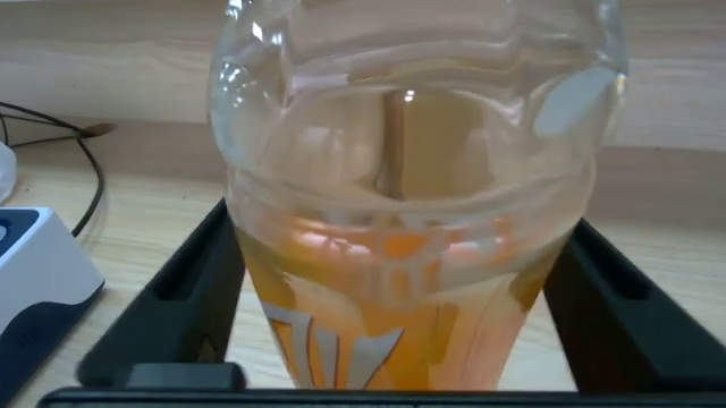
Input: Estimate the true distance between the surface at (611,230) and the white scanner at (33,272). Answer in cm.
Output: 39.1
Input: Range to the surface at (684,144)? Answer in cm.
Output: 37.2
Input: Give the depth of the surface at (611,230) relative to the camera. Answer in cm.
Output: 28.7
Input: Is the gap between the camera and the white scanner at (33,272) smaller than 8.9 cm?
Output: no
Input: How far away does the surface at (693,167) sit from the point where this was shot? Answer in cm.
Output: 34.9
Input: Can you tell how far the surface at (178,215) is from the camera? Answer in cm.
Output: 33.0
